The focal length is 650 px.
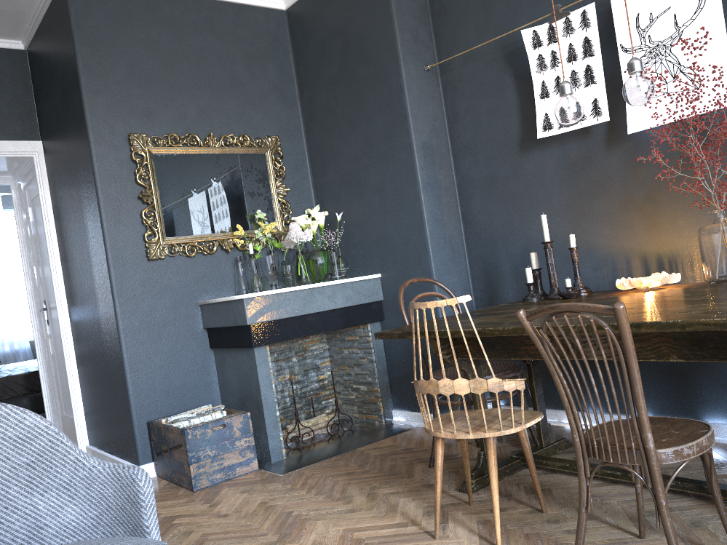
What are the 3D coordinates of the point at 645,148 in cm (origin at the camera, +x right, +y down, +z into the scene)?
(131, -58, 301)

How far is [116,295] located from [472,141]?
2.27m

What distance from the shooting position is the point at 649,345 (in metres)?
2.04

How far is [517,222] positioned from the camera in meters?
3.63

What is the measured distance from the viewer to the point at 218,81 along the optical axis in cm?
428

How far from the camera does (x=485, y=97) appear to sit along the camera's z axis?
3.71 metres

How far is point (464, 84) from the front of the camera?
382 centimetres

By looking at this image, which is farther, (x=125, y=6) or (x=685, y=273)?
(x=125, y=6)

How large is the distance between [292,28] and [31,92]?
193cm

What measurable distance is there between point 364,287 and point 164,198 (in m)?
1.35

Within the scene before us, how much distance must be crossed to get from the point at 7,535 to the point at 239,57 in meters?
3.51

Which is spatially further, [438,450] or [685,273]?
[685,273]

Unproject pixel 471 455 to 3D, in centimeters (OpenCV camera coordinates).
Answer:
(54, 92, 322)

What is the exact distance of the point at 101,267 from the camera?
384 cm

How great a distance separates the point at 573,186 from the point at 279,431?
2.09 m

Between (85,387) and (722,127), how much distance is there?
13.5 feet

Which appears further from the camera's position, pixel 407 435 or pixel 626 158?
pixel 407 435

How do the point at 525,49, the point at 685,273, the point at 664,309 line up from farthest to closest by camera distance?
the point at 525,49
the point at 685,273
the point at 664,309

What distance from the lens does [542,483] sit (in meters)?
2.68

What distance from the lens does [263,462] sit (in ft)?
12.0

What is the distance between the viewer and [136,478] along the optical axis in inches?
63.6

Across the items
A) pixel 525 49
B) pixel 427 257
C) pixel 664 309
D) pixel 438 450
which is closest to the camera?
pixel 664 309

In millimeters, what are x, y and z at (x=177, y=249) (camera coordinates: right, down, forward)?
(-1143, -139, 3969)
